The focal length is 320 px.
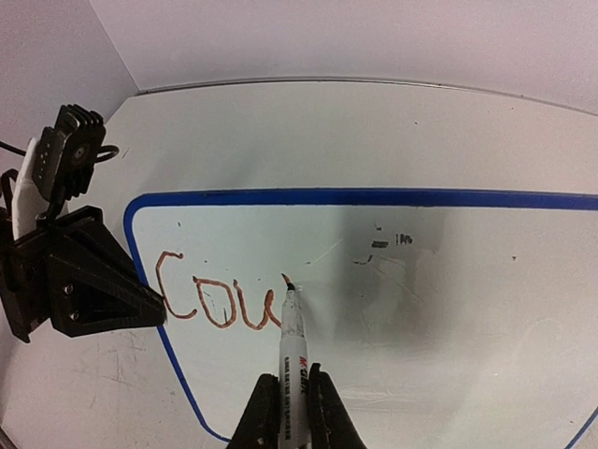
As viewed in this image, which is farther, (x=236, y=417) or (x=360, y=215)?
(x=236, y=417)

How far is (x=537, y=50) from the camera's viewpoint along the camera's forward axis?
0.351 metres

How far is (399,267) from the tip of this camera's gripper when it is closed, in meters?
0.062

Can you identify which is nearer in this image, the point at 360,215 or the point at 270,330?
the point at 360,215

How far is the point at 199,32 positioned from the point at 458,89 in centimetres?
50.3

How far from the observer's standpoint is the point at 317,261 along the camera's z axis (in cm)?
13.3

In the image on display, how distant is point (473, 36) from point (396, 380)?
0.502m

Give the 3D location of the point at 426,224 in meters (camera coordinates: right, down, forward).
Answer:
(0.050, -0.001, 0.113)

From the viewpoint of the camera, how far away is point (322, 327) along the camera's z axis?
0.482 feet

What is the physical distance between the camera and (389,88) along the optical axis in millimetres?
473

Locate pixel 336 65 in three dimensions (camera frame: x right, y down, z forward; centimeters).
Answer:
(8.2, -29.3, 53.2)

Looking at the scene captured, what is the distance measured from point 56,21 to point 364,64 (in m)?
0.644

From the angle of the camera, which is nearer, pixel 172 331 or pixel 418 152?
pixel 172 331

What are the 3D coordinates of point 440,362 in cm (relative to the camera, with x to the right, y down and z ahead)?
(7.4, 6.8, 14.0)

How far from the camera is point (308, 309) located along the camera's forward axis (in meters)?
0.144

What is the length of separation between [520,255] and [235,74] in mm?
643

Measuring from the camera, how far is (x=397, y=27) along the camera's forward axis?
1.411 ft

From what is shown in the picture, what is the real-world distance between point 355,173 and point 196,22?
44.8cm

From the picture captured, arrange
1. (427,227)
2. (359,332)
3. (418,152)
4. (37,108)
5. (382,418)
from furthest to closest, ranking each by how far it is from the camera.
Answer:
(37,108) → (418,152) → (382,418) → (359,332) → (427,227)

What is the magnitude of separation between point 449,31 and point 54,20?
0.757 meters

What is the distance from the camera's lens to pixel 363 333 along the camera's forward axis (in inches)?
5.61

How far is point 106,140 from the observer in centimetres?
59.5

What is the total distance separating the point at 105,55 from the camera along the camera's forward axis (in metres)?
0.607

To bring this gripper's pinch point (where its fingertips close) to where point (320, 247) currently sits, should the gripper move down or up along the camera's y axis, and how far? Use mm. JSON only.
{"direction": "up", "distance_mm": 43}

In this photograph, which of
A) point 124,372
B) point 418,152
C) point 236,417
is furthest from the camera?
point 418,152

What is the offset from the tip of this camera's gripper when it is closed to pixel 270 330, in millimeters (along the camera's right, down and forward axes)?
(-13, 1, 62)

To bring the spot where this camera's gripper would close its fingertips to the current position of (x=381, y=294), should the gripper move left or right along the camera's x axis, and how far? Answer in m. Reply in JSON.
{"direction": "right", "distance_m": 0.036}
